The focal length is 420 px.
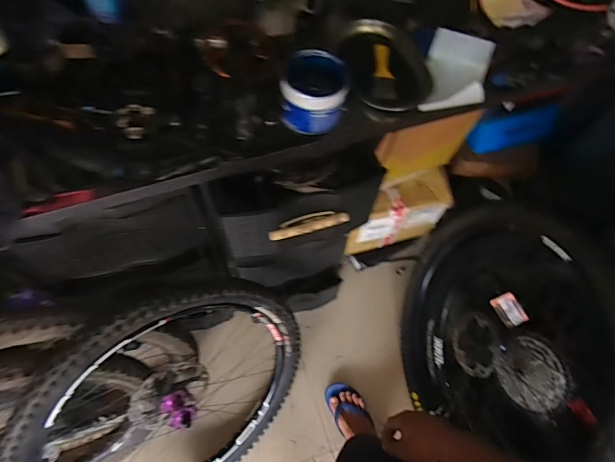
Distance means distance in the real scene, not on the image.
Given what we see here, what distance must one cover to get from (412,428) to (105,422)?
0.981m

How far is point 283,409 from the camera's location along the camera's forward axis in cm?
130.0

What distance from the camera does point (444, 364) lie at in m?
1.309

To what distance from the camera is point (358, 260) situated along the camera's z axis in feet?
4.742

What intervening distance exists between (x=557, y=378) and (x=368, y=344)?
0.588 metres

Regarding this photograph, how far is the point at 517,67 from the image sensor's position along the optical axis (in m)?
0.778

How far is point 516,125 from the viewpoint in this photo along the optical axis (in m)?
1.106

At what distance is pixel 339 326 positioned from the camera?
1430 mm

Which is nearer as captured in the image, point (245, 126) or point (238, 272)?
point (245, 126)

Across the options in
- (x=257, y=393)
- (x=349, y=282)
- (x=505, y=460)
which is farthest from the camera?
(x=349, y=282)

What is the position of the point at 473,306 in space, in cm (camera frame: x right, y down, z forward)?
(48.1, 21.9, 123.1)

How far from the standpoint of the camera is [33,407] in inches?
29.25

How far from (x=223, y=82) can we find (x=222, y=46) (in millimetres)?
81

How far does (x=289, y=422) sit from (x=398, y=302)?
0.536m

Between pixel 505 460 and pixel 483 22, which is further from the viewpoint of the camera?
pixel 483 22

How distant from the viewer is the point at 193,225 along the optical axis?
0.822 metres

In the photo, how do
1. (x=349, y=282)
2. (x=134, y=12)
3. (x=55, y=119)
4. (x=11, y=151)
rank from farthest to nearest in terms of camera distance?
(x=349, y=282)
(x=134, y=12)
(x=55, y=119)
(x=11, y=151)

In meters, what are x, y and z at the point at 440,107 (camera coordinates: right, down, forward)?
(0.219, -0.203, 0.698)

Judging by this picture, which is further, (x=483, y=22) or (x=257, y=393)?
(x=257, y=393)

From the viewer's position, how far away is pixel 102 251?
0.759 metres

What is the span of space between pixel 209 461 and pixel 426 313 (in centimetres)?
76.2

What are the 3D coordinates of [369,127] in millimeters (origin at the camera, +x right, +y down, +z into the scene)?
(111, -185, 761)

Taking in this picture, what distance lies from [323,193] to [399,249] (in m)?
0.743
